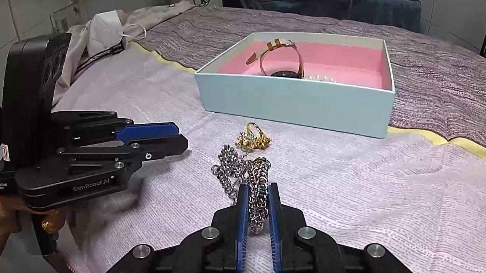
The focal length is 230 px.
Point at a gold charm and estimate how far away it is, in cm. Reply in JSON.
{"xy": [248, 140], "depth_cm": 19.1}
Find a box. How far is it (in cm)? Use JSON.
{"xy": [354, 104], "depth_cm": 17.4}
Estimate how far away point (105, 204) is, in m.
0.162
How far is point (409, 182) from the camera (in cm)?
14.0
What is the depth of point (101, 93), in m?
0.317
